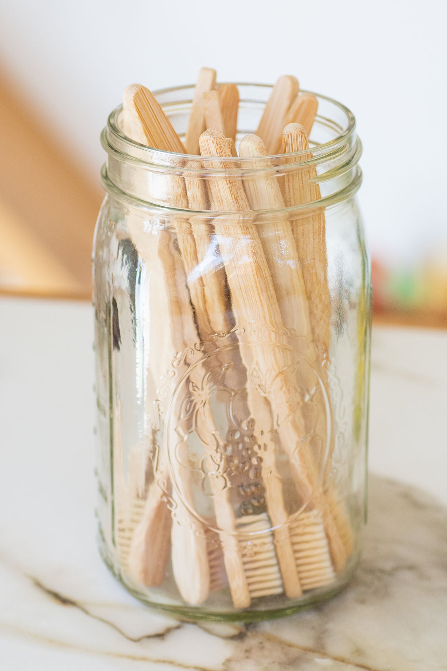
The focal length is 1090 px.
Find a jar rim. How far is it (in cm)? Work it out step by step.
Pixel: (162, 163)
Endpoints: (109, 155), (361, 149)
Size in the image = sqrt((361 - 109)^2 + (155 - 149)^2) = 252 px
Real size ≈ 8.2 cm
Distance = focal length * real size / size in the image = 1090 * 8.2 / 252 = 35.5 cm
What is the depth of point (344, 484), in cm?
39.7
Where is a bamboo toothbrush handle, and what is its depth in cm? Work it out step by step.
Pixel: (260, 313)
Endpoints: (207, 132), (337, 565)
Size in the image = sqrt((337 - 207)^2 + (565 - 132)^2) = 452 px
Real size ≈ 14.5 cm
Distance = focal length * real size / size in the image = 1090 * 14.5 / 452 = 35.0 cm
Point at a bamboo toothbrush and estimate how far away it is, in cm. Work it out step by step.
Pixel: (211, 431)
Endpoints: (146, 89), (235, 604)
Size in the image = sqrt((235 - 146)^2 + (604 - 89)^2) = 523 px
Real size ≈ 17.8 cm
Distance = focal length * real size / size in the image = 1090 * 17.8 / 523 = 37.1 cm
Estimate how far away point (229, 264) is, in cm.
35.0
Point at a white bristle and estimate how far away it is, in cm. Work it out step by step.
Pixel: (259, 555)
Endpoints: (251, 514), (266, 596)
Size in the image = sqrt((266 - 251)^2 + (596 - 514)^2) = 83 px
Real size ≈ 2.8 cm
Distance = focal length * real size / size in the image = 1090 * 2.8 / 83 = 36.8 cm
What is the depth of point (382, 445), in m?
0.494
